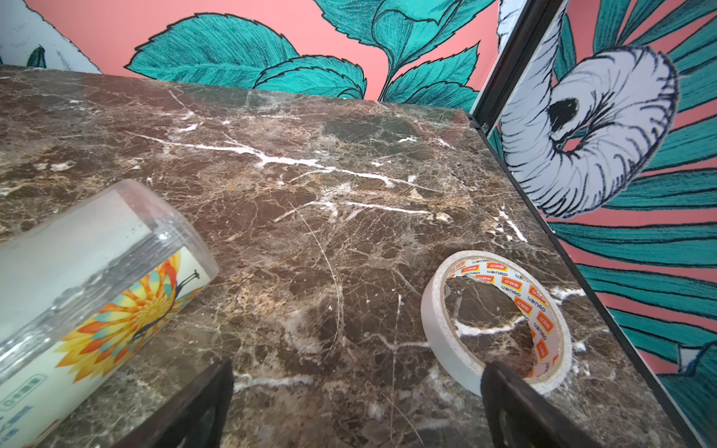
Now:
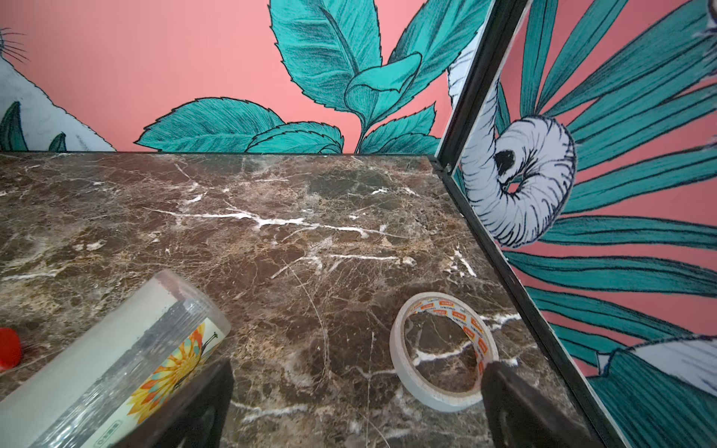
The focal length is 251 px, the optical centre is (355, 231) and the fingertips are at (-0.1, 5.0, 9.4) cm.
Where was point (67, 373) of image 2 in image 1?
out of view
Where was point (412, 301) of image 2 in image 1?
[454, 260]
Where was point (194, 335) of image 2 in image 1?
[165, 268]
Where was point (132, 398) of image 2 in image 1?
[63, 344]
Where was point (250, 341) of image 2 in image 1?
[243, 291]
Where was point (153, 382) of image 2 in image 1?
[99, 325]
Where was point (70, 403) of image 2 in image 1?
out of view
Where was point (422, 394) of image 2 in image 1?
[468, 376]
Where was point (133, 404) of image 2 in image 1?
[65, 352]
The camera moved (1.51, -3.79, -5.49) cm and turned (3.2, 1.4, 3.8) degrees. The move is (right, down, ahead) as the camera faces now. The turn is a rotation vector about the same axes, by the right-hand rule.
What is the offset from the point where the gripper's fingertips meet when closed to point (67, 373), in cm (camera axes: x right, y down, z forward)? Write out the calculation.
Same point in image 1: out of view, so can't triangulate
Depth by eye ≈ 14.5 cm
Right of the camera ≈ -16.7 cm
Down from the camera ≈ 7.6 cm
Offset = (right, down, depth) - fingertips = (-16.7, 7.6, 14.5) - (-0.1, 5.0, 9.4) = (-16.6, 2.6, 5.1) cm
Between the fingers? no
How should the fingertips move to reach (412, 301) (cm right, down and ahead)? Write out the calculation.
Same point in image 1: (454, 260)
Lens distortion: small
Without the rotation = (454, 260) rotated by (-3.2, -1.4, -3.8) degrees = (450, 268)
Parallax in x = 450 - 412 = 38 px
Pixels from centre = 450 - 355 = 95 px
Depth = (focal length · move right - pixels from centre · move ahead) / parallax = (251 · 1.51 - 95 · (-5.49)) / 38 = (379.01 - (-521.55)) / 38 = 900.56 / 38 = 23.7 cm
Right of the camera ≈ 5.4 cm
Down from the camera ≈ 6.2 cm
Offset = (right, down, depth) - fingertips = (5.4, 6.2, 23.7) - (-0.1, 5.0, 9.4) = (5.5, 1.2, 14.3) cm
Between the fingers? no
